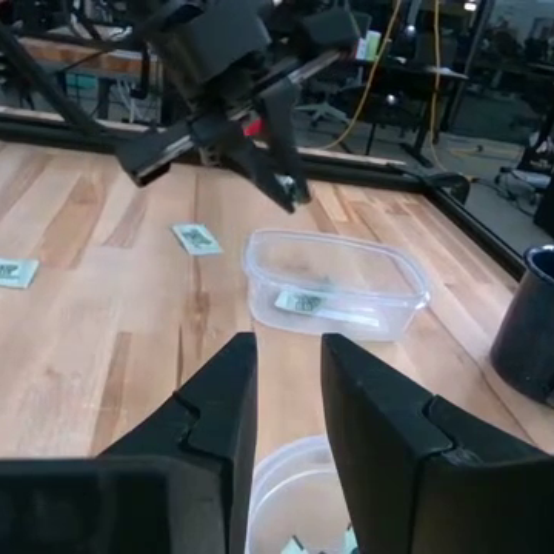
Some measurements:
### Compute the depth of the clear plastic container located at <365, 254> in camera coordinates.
About 50.6cm.

